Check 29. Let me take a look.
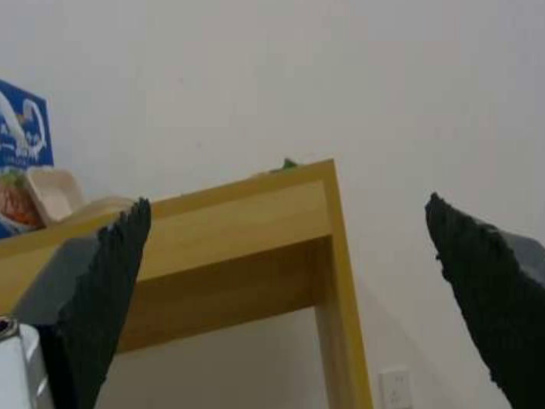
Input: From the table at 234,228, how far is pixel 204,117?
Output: 22.4 in
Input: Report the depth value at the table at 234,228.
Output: 26.2 in
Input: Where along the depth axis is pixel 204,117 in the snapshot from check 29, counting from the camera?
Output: 45.8 in
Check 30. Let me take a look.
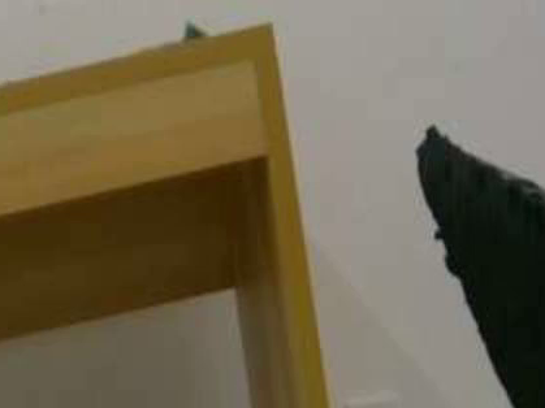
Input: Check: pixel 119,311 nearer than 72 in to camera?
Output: Yes
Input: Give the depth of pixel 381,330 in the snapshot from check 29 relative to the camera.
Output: 44.4 in
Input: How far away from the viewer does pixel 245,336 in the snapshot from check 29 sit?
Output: 45.0 in
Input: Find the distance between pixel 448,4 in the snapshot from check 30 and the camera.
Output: 47.6 in
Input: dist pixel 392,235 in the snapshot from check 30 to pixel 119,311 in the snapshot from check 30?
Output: 19.3 in
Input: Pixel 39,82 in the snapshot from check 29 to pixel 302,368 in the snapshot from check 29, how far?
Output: 41.9 in
